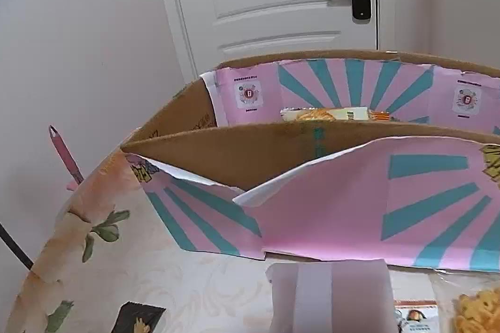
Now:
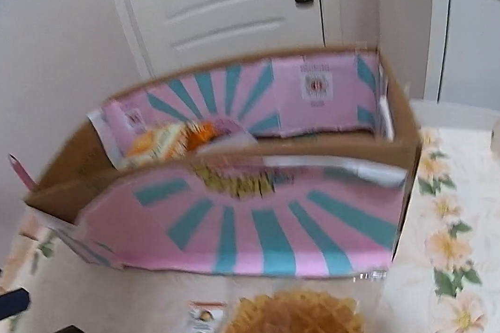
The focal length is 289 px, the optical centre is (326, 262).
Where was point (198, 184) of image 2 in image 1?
[479, 167]
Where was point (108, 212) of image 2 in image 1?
[331, 173]
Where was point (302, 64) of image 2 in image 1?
[460, 76]
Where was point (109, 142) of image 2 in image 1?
[219, 112]
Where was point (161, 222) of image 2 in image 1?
[391, 201]
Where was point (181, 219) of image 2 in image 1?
[423, 201]
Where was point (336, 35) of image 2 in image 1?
hidden
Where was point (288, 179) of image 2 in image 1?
out of view
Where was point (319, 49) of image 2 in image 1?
[475, 67]
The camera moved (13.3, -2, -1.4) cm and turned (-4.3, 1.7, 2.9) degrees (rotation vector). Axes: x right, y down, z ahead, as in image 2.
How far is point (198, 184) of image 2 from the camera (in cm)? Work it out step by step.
In image 1: (479, 167)
Lens distortion: too large to triangulate
Estimated depth: about 13.3 cm
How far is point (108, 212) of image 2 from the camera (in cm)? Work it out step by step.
In image 1: (331, 173)
Lens distortion: too large to triangulate
Estimated depth: about 14.1 cm
